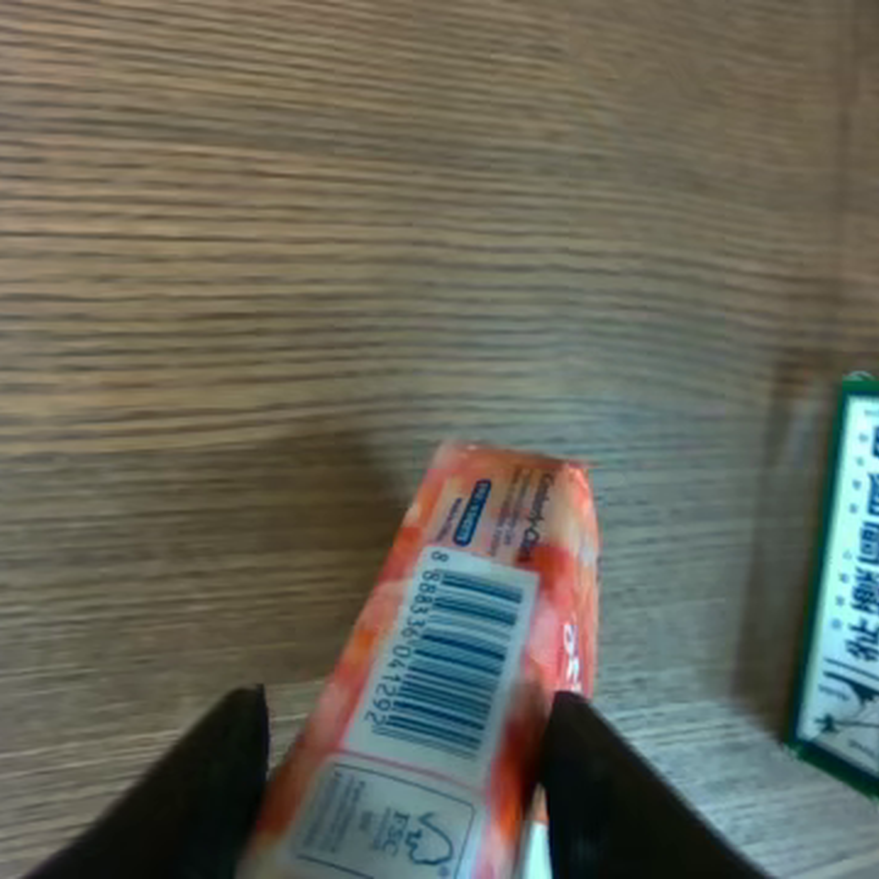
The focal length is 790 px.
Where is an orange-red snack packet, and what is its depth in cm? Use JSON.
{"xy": [399, 792], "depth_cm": 7.8}
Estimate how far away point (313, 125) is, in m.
0.14
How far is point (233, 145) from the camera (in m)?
0.14
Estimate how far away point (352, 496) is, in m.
0.15
